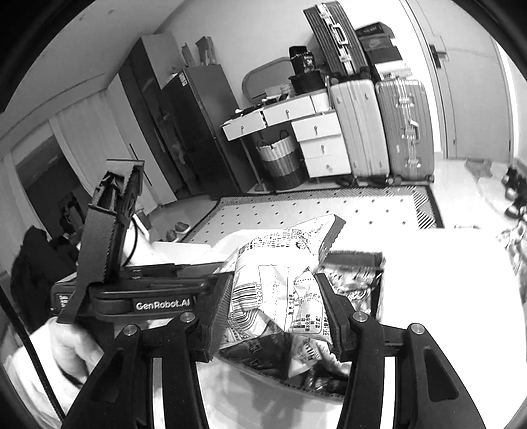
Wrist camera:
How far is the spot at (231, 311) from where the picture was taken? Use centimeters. Approximately 10 centimetres
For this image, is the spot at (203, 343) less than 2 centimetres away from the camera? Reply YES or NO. NO
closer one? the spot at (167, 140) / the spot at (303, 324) The spot at (303, 324)
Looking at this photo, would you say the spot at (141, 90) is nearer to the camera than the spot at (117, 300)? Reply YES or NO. NO
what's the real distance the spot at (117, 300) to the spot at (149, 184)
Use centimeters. Approximately 352 centimetres
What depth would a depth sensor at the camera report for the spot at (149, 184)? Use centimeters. Approximately 289 centimetres
